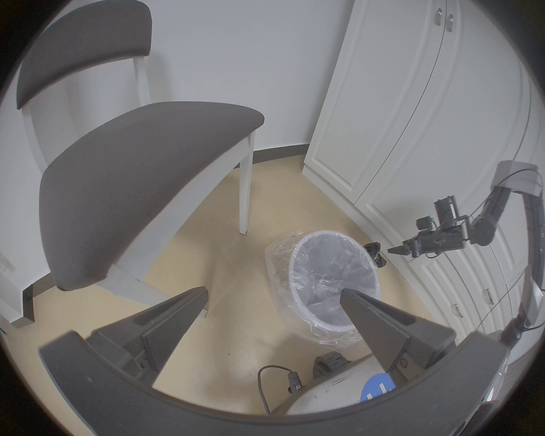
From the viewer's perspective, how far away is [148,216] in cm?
9.0

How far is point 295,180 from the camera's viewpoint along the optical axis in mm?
880

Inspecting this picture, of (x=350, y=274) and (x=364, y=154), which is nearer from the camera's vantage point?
(x=350, y=274)

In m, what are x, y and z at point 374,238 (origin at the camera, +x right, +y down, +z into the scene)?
(0.529, 0.104, 0.663)

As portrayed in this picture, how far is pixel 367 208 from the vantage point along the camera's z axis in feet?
2.08

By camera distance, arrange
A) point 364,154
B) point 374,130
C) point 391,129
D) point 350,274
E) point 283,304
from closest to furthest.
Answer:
point 283,304 < point 350,274 < point 391,129 < point 374,130 < point 364,154

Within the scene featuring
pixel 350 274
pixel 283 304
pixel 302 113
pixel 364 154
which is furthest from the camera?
pixel 302 113

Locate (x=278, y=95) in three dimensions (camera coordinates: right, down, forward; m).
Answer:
(0.034, -0.652, 0.633)

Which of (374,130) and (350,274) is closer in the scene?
(350,274)

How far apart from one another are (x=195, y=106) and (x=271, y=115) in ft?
2.00

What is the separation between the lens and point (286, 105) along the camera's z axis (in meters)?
0.71

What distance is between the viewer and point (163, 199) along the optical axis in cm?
10.1

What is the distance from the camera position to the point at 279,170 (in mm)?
920

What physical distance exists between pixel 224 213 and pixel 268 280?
1.110 feet

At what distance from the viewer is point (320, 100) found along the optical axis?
0.79 m

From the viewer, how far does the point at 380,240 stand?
633 mm

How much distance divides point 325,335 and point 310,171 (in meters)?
0.84

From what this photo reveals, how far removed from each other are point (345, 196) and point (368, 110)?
0.42m

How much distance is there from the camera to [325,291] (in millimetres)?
367

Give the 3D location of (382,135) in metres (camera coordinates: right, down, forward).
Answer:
(0.442, -0.333, 0.452)

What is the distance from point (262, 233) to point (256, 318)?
322 mm

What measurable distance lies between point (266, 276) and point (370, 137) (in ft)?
2.29

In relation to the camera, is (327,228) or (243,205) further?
(327,228)
